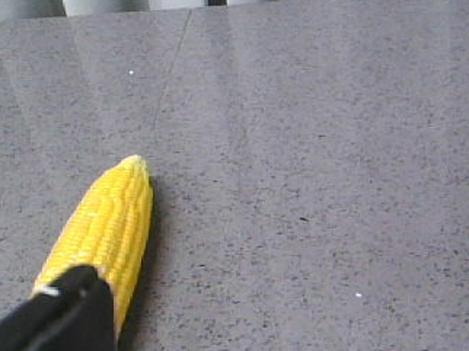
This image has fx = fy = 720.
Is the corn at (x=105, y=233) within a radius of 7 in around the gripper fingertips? no
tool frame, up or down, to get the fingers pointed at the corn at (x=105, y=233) down
